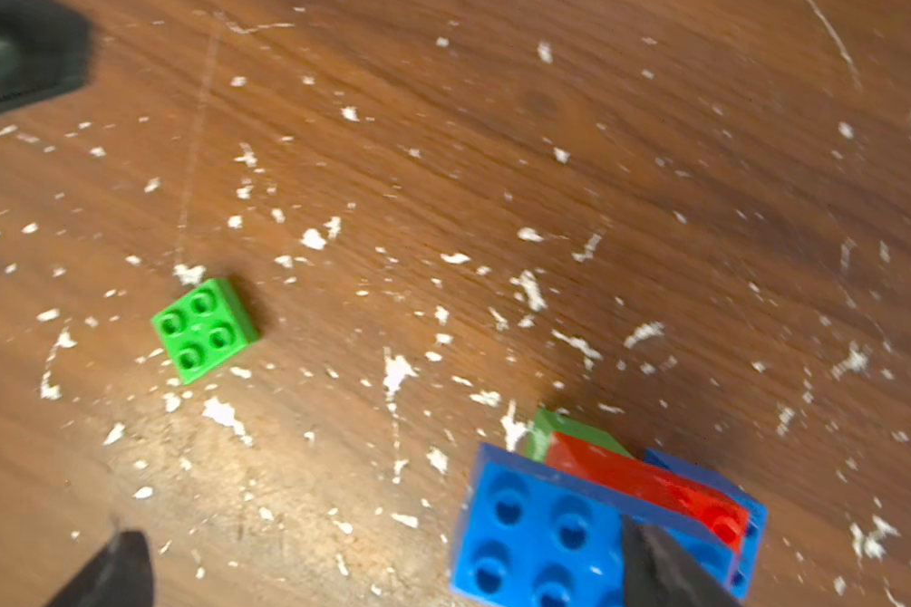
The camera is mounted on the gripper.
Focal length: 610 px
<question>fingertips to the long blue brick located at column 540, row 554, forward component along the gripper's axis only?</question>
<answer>About 3.7 cm, forward only.</answer>
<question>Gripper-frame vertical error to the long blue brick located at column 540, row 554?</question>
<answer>The gripper should go 4.6 cm down.</answer>
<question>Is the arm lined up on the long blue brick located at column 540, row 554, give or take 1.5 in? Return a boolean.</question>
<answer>False</answer>
